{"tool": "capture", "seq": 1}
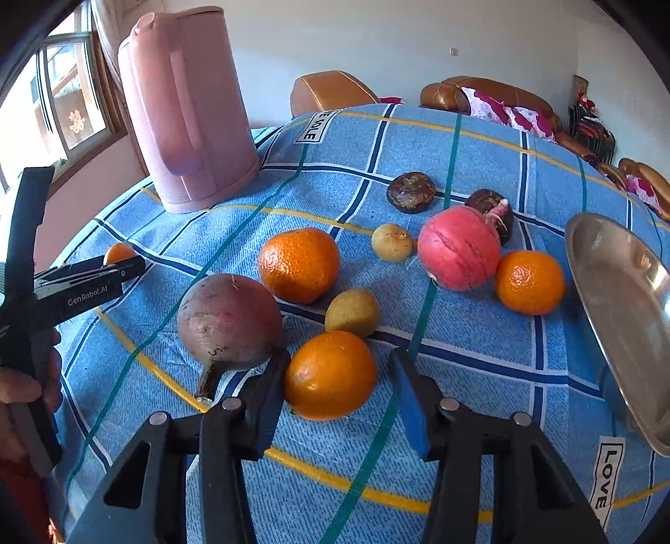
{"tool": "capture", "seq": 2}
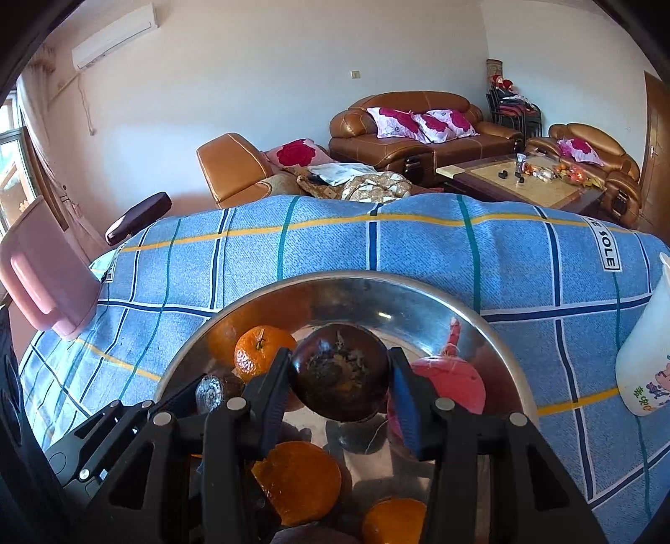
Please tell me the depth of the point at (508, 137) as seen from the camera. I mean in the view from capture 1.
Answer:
7.7 in
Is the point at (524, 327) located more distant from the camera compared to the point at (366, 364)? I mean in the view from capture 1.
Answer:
Yep
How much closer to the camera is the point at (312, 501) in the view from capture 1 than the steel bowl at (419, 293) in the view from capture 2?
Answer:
3.2 in
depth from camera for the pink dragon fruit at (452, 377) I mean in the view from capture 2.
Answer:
4.2 in
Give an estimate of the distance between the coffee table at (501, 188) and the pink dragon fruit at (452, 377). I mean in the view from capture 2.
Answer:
50.8 in
